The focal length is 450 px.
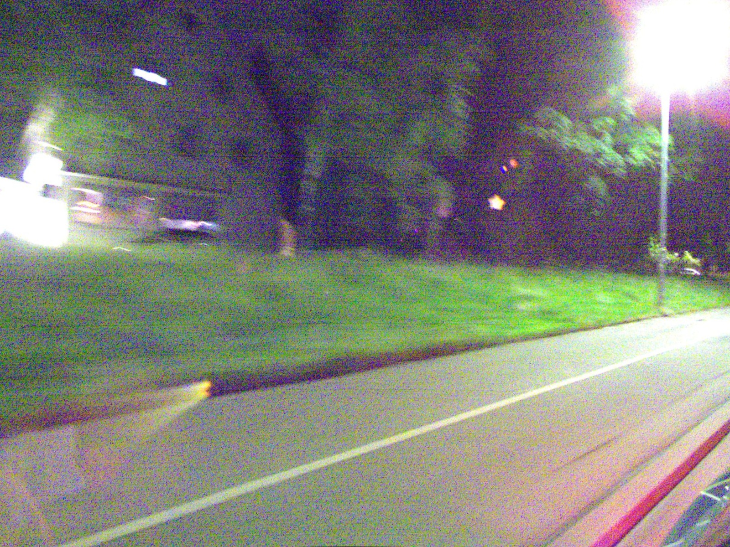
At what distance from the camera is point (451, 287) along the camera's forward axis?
10632 mm

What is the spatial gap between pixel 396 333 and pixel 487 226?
40.5ft

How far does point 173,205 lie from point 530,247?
17.5 metres

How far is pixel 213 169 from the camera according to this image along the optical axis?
67.9ft

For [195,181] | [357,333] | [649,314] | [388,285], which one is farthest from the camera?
[195,181]

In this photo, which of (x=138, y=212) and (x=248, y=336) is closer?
(x=248, y=336)

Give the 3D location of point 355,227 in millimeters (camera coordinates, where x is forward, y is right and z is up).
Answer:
(21404, -449, 2119)

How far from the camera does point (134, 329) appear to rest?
18.2 feet

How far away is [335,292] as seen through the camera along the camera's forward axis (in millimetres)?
8162

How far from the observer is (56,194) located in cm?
1679

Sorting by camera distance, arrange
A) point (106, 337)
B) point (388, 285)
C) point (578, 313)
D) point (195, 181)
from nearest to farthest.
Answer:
1. point (106, 337)
2. point (388, 285)
3. point (578, 313)
4. point (195, 181)

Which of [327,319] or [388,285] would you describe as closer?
[327,319]

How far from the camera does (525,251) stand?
894 inches

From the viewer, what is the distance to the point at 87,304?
574 cm

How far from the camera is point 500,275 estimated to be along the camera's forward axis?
14264mm

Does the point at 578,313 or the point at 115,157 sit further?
the point at 115,157

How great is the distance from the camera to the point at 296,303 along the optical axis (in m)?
7.45

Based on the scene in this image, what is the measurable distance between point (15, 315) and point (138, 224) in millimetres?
14971

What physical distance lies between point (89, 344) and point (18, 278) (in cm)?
261

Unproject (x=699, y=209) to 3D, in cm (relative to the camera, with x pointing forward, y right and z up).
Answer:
(2740, 1981, 366)

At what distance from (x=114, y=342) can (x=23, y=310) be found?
5.02 ft

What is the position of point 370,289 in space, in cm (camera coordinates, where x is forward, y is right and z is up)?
(921, 11, -31)

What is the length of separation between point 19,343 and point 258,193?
18422 mm
